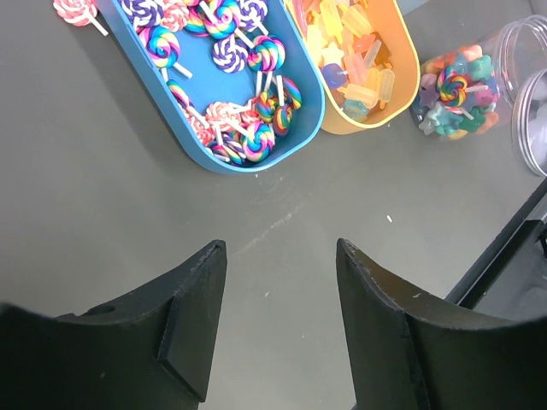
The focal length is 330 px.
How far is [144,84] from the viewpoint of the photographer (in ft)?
0.694

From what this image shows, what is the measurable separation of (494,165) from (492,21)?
172 millimetres

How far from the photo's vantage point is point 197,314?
101 mm

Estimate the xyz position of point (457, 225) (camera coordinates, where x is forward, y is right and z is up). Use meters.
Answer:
(0.371, 0.201, -0.023)

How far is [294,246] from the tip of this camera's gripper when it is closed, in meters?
0.127

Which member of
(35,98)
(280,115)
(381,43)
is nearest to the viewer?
(35,98)

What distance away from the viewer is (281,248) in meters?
0.269

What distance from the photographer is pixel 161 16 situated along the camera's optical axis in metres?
0.196

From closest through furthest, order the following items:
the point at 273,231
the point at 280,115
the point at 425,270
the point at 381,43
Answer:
1. the point at 280,115
2. the point at 273,231
3. the point at 381,43
4. the point at 425,270

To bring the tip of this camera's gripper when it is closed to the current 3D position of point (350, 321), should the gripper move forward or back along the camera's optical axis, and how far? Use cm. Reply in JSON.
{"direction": "back", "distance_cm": 3.3}

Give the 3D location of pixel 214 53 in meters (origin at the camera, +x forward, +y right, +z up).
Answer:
(0.233, -0.045, 0.107)

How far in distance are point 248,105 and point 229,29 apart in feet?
0.170

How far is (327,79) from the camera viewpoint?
0.873ft

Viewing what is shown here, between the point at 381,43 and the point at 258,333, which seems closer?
the point at 258,333

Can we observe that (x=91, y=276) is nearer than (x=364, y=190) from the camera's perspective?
Yes

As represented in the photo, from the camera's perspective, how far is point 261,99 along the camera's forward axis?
0.238m

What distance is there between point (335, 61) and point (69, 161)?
0.212 meters

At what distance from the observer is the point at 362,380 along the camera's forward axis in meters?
0.100

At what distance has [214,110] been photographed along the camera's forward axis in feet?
0.763

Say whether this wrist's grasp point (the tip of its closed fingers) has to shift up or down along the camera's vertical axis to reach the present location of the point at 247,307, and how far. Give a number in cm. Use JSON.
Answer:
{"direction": "down", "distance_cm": 6.0}

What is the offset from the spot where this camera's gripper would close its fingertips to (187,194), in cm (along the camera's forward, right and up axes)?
(8.6, -6.4, 2.7)

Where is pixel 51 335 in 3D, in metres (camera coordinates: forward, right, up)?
(0.043, -0.029, -0.017)

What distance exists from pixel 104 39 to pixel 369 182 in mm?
236

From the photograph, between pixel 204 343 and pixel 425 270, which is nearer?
pixel 204 343

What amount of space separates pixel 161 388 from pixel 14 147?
0.186 meters

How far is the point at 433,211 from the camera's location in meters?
0.352

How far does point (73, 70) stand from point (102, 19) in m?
0.038
